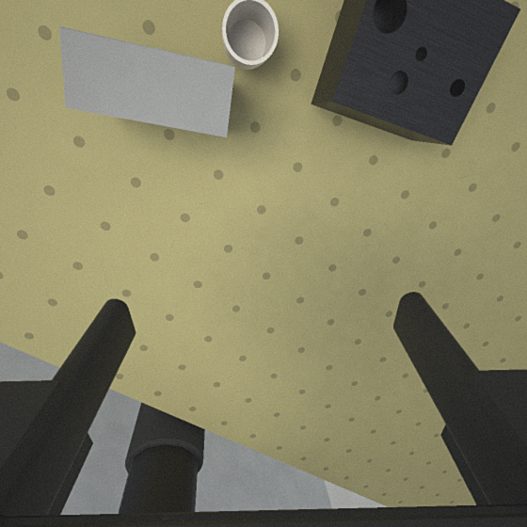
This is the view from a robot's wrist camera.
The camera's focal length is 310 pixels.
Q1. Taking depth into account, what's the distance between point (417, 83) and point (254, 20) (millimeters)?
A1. 113

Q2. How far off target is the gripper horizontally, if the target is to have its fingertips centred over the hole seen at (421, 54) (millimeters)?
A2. 153

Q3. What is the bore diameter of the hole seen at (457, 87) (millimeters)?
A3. 10

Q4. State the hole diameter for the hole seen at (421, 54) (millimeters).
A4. 7

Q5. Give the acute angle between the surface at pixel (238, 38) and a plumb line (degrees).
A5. 90

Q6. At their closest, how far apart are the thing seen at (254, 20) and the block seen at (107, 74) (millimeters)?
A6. 8

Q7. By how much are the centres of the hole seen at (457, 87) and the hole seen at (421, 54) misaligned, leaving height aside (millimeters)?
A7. 34

